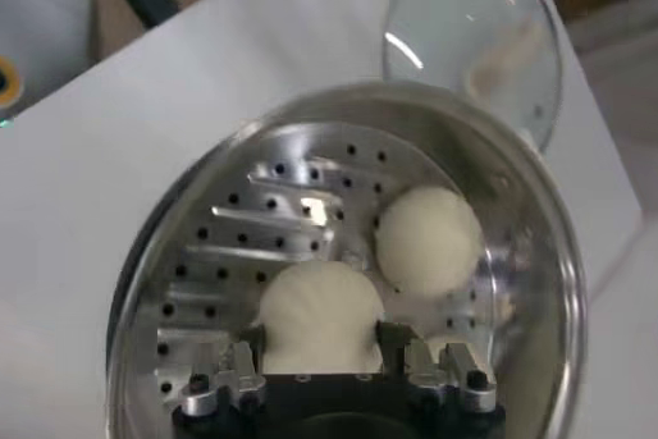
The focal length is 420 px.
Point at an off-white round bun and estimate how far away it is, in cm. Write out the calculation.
Pixel: (430, 234)
Edge pixels: (429, 187), (429, 297)
Apparent size = 297 − 187 = 110 px
Real size ≈ 7.5 cm
Distance = focal length × real size / apparent size = 420 × 7.5 / 110 = 28.6 cm
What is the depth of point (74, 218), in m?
0.355
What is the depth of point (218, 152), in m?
0.209
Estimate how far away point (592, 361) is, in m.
0.545
